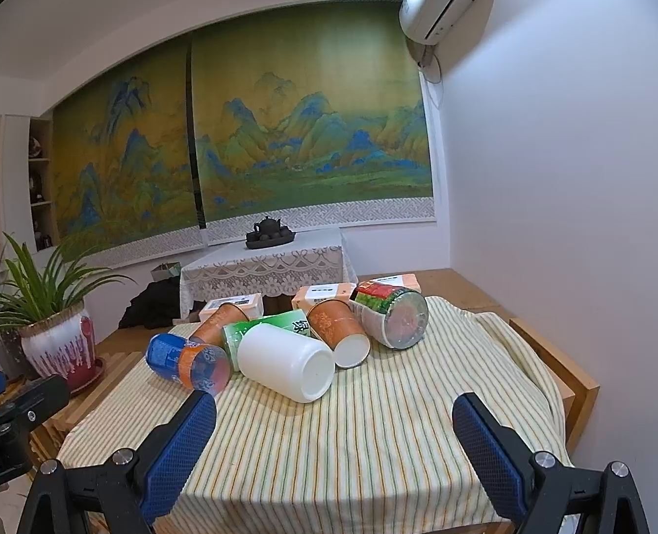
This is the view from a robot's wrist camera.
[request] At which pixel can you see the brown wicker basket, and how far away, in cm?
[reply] not in the image
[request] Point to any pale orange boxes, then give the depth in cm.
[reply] <252, 304>, 53.4 cm
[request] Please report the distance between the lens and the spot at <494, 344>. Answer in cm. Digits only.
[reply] 40.7
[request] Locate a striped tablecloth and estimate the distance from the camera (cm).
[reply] <331, 458>, 22.7 cm
